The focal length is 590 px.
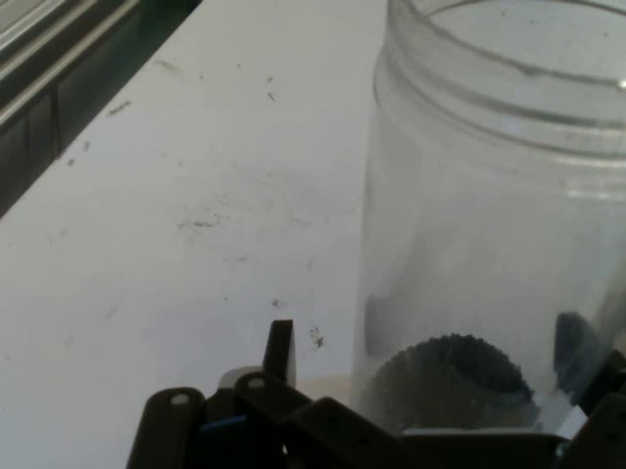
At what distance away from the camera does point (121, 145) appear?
0.362 metres

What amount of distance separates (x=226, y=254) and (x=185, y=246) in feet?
0.073

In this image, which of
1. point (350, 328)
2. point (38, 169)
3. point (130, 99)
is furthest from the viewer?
point (38, 169)

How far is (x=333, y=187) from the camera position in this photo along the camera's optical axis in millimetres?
331

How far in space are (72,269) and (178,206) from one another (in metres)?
0.063

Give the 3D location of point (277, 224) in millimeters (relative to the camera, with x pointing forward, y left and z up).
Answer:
(312, 19, 5)

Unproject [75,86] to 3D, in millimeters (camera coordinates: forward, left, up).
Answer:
(637, 253, 158)

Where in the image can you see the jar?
(499,245)

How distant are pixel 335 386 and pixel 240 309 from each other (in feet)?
0.194

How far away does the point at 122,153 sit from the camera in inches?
14.01

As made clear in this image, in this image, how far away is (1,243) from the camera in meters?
0.307

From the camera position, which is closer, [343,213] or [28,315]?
[28,315]

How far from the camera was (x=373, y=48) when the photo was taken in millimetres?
430

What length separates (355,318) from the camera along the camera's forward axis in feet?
0.889

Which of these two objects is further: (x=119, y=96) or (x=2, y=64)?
(x=2, y=64)

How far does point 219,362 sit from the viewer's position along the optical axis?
25.6cm

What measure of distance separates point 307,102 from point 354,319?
174mm

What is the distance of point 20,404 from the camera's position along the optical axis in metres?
0.246
